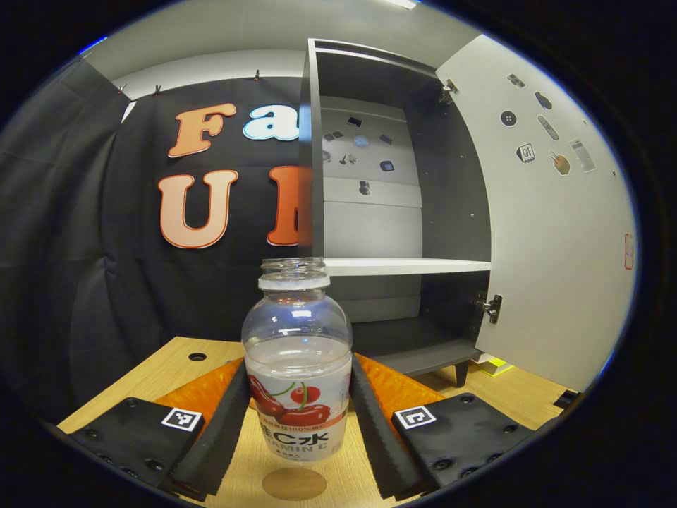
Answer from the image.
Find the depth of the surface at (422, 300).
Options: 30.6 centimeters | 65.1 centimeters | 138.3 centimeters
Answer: 65.1 centimeters
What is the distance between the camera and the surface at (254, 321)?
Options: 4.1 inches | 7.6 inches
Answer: 4.1 inches
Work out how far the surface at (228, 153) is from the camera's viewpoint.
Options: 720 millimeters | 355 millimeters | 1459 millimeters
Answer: 720 millimeters
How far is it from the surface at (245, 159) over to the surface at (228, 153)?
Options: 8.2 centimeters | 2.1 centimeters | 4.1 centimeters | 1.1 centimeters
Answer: 8.2 centimeters
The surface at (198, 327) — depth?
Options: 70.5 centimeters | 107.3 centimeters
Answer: 70.5 centimeters
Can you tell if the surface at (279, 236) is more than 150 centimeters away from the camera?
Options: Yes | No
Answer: No
